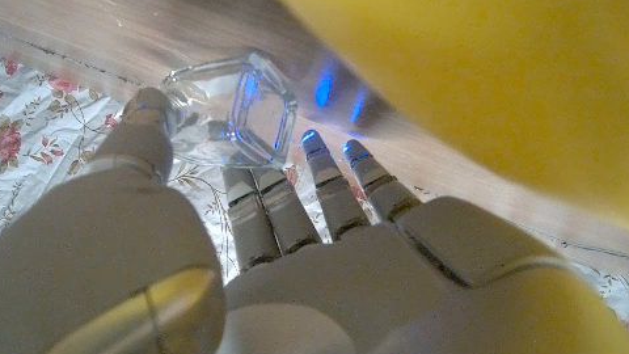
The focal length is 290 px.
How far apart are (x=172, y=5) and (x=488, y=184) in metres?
0.213

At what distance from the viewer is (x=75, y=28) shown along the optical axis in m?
0.181

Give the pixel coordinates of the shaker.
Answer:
(237, 119)

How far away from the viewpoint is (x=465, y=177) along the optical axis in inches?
8.45

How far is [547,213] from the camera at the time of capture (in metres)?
0.236

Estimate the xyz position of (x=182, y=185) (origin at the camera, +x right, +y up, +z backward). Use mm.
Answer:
(-256, -15, -554)

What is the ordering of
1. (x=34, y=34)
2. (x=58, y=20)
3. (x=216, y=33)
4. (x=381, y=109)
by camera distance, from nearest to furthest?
(x=216, y=33), (x=381, y=109), (x=58, y=20), (x=34, y=34)

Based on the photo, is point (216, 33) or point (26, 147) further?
point (26, 147)

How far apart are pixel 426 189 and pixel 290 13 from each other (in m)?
0.260

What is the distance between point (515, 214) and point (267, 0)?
292 millimetres

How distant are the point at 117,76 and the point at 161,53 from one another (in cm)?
17.6

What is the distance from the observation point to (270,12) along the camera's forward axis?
0.092m

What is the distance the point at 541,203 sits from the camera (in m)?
0.215

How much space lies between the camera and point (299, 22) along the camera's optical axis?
9.2 centimetres

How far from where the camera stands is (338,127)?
198mm

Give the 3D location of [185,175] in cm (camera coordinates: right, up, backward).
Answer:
(-25.2, 0.4, -55.6)

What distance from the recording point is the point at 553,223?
267mm

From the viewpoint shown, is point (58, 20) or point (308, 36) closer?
point (308, 36)
